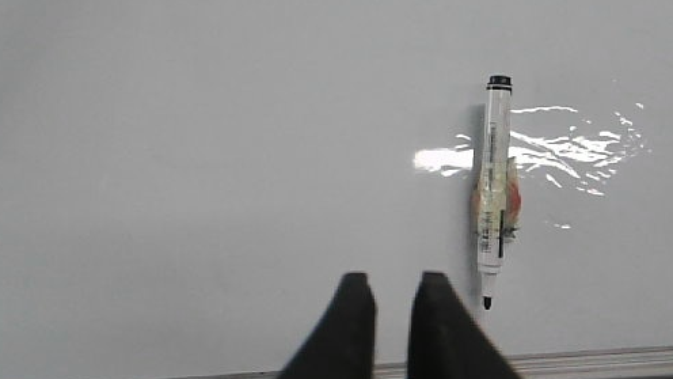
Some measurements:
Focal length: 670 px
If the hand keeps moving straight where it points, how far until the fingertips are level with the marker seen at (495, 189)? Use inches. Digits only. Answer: 10.0
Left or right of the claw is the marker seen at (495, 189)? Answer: right
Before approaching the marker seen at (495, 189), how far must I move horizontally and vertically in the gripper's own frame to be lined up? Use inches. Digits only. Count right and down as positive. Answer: [2.5, 3.8]
